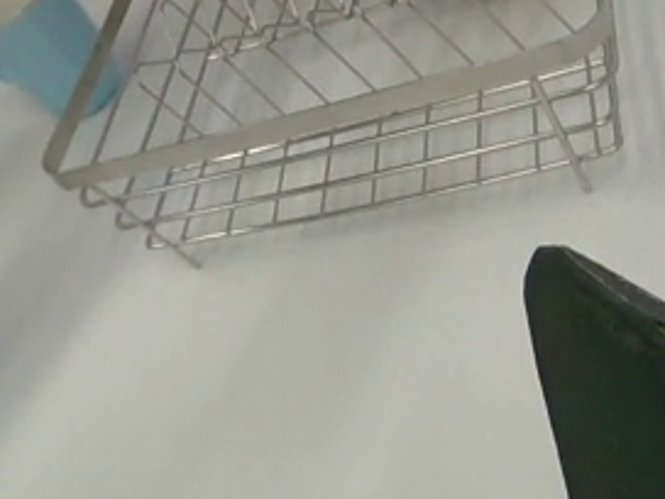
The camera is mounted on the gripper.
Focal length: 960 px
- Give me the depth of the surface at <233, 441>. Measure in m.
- About 0.487 meters.
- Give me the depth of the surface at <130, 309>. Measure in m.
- About 0.584 meters.
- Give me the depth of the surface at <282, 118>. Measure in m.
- About 0.443 meters.
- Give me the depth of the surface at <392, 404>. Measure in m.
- About 0.460 meters.
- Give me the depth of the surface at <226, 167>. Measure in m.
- About 0.627 meters.
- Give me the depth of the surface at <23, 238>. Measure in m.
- About 0.685 meters.
